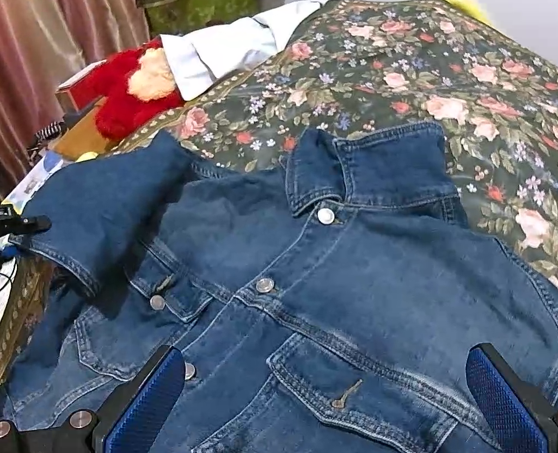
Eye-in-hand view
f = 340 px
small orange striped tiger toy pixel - small orange striped tiger toy not visible
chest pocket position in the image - [349, 404]
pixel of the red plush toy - [131, 94]
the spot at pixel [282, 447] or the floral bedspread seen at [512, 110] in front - the spot at pixel [282, 447]
